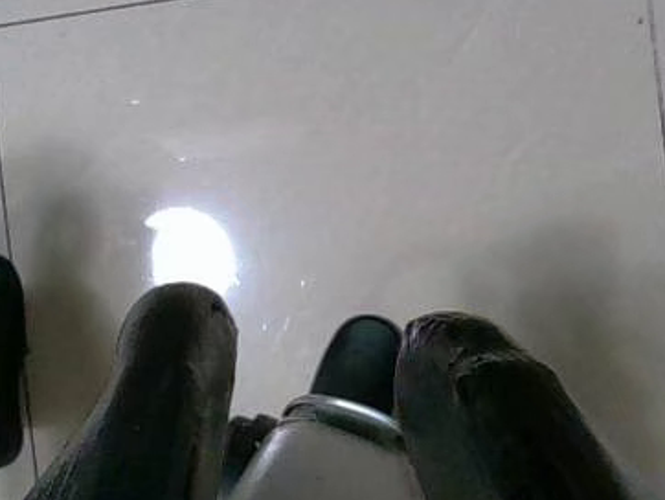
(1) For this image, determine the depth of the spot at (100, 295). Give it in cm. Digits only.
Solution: 65.8
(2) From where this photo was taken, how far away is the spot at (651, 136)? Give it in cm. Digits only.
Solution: 64.4
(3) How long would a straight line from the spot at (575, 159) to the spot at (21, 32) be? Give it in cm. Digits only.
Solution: 49.9
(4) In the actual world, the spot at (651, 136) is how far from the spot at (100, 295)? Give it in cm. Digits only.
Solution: 49.0
